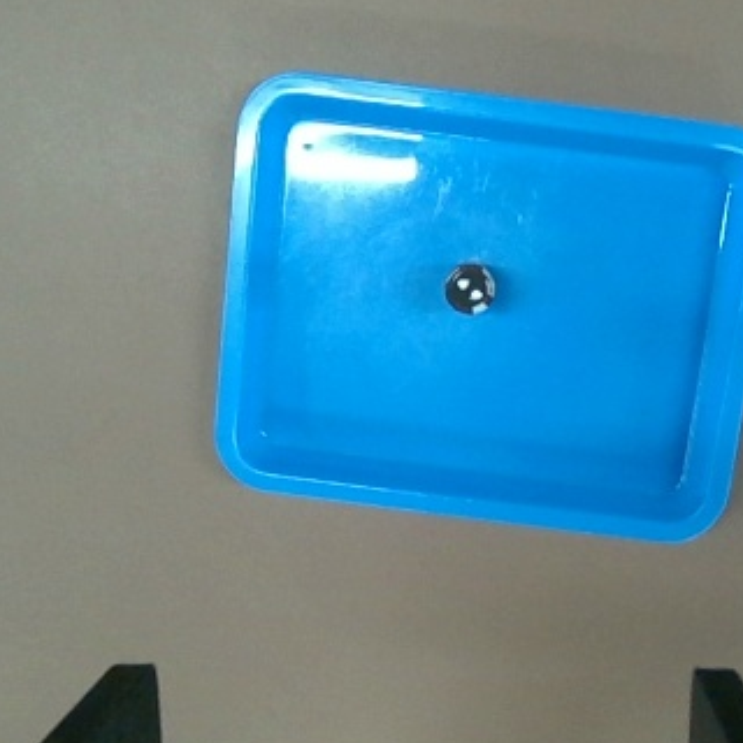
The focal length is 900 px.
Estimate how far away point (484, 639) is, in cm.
62.6
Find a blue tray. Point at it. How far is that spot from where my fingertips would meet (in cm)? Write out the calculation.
Where the fingertips would meet: at (424, 717), depth ≈ 16.4 cm
Blue tray: at (289, 423), depth ≈ 60.2 cm
Forward = object depth - fingertip depth = 60.2 - 16.4 = 43.8 cm
Right of the fingertips ≈ -11.8 cm
Down from the fingertips ≈ -3.1 cm
Straight-line distance = √(forward² + right² + down²) = √(43.8² + (-11.8)² + (-3.1)²) = 45.5 cm
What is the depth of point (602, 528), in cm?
58.5
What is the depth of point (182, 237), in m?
0.582
